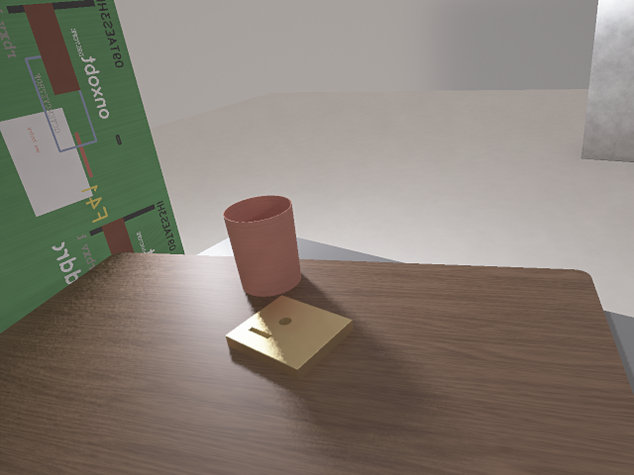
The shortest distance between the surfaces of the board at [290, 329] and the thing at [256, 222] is 2.4 cm.
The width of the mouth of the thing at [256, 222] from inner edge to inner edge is 8.1 cm.
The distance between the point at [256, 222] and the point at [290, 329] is 12.7 cm.
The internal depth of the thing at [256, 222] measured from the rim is 9.8 cm.
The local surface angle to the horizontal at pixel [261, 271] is 88 deg.
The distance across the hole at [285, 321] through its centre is 1.4 cm.
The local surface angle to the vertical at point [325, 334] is 89 deg.
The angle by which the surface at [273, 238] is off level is 88 deg.
